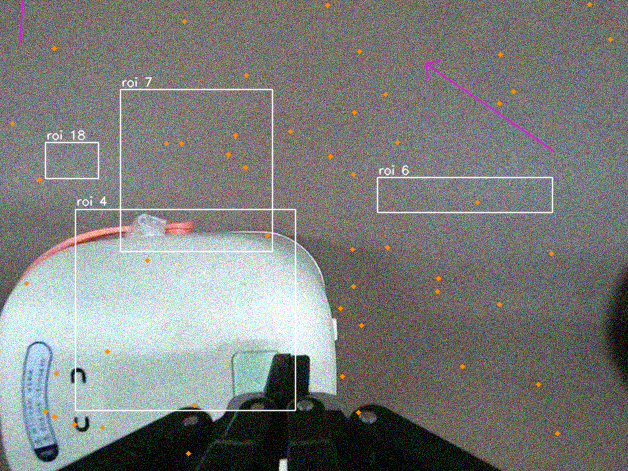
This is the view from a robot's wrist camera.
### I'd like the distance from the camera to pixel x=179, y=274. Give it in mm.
197 mm

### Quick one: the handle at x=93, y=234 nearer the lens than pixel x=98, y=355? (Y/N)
N

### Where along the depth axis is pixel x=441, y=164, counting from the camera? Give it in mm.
366 mm

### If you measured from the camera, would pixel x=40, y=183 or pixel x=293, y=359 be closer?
Pixel x=293, y=359

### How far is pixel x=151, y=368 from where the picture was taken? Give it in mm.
194 mm

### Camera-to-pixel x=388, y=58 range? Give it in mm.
362 mm

